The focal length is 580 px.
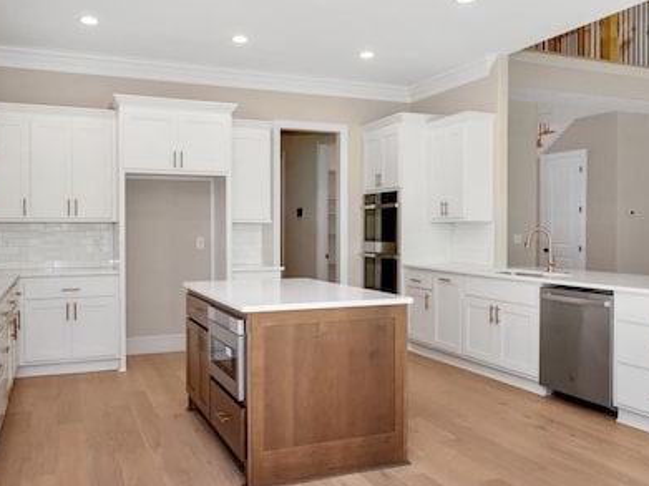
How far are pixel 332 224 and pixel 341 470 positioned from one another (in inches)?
173

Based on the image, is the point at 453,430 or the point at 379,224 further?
the point at 379,224

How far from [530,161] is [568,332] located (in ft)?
11.1

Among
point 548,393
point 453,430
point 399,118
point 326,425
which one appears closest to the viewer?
point 326,425

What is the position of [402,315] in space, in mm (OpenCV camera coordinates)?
(402, 384, 3087)

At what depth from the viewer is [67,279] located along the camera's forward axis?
470 centimetres

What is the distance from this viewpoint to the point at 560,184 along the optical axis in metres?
8.49

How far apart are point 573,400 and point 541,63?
3.48 metres

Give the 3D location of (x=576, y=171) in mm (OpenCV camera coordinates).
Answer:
(3422, -976, 8268)

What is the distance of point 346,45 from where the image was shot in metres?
5.20

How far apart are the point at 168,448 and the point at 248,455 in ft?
2.43

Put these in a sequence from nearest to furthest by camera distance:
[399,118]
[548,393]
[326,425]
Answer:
[326,425] < [548,393] < [399,118]

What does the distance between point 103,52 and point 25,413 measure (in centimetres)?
323

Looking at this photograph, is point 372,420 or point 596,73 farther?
point 596,73

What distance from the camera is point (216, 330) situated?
10.4 ft

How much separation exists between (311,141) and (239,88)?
1.76 meters

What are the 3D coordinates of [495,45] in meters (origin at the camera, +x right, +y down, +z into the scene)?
(1.49, -1.74, 5.27)

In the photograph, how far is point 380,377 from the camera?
304cm

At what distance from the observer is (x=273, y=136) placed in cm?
599

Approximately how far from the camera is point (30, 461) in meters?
2.99

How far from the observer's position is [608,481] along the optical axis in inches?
118

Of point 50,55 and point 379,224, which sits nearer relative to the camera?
point 50,55

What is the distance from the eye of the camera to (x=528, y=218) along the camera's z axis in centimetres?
715
